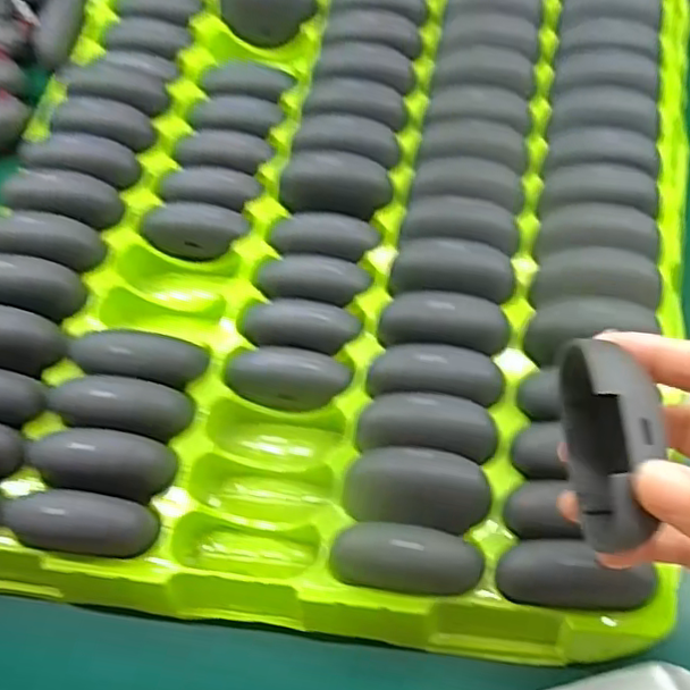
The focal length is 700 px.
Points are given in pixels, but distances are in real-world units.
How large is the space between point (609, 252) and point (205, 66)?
0.989 ft

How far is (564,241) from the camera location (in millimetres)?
391

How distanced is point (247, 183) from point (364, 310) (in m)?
0.12

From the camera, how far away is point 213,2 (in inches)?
21.67

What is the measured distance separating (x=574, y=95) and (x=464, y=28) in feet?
0.28

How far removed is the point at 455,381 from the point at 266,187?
0.18 meters

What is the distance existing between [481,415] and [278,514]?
4.55 inches

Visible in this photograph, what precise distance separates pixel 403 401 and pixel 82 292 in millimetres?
186

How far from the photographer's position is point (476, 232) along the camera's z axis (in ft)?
1.30

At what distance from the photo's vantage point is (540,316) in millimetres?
354

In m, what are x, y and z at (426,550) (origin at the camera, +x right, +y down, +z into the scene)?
(0.036, 0.088, 0.282)

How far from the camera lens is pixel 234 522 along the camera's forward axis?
1.105 ft

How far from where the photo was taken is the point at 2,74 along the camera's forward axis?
22.14 inches

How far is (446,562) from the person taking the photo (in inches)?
11.15

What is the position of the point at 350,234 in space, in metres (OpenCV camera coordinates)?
(0.009, -0.054, 0.420)

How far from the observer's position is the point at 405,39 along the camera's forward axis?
0.49 meters

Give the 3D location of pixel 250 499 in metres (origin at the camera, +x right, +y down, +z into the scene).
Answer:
(-0.044, 0.082, 0.358)

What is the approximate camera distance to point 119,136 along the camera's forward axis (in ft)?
1.58
